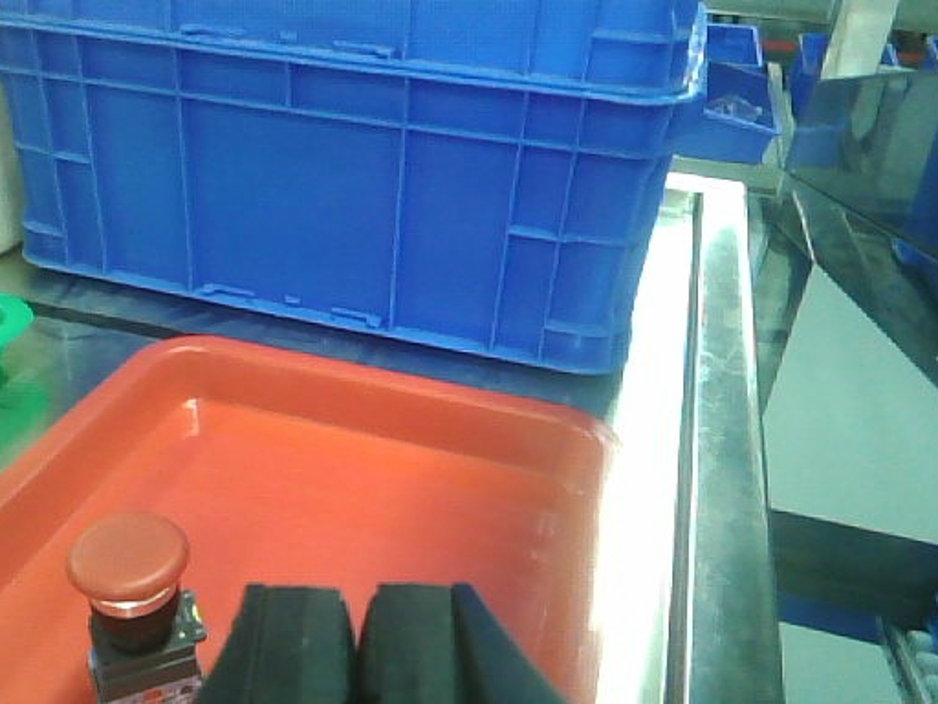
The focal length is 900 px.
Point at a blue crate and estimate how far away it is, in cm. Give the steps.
Position in the image: (447, 211)
Edges: (23, 171), (657, 214)
Size in the image = sqrt((657 - 23)^2 + (214 - 171)^2) = 635 px
Actual size: about 39.6 cm
Depth = focal length * actual size / size in the image = 900 * 39.6 / 635 = 56.1 cm
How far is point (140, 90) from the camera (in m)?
0.53
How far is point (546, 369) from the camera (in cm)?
54.2
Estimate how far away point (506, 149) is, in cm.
48.2
